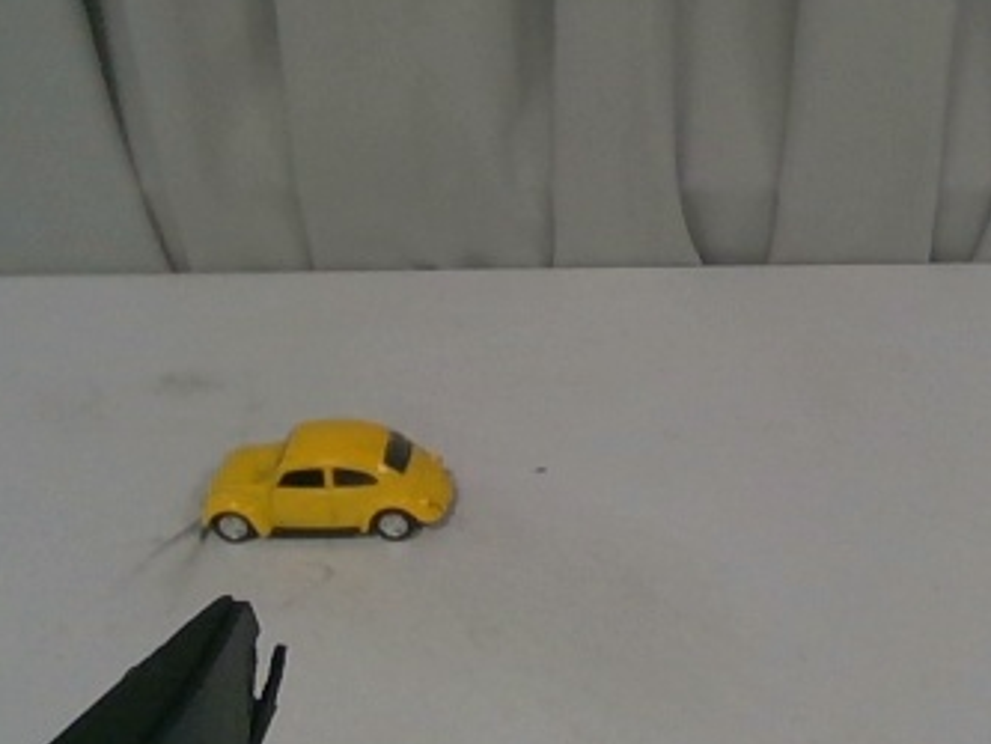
Checking: how far is the toy at pixel (343, 474) from my camera right now? (Unit: cm) A rough figure will do. Just the number.
=> 49
How wide do my fingers need to spread to hold the toy at pixel (343, 474)? (Unit: cm) A rough figure will do. Just the number.
=> 5
If you measured the toy at pixel (343, 474) with a tape, what would you get along its longest side? (Unit: cm) A rough figure will do. Just the number.
=> 10
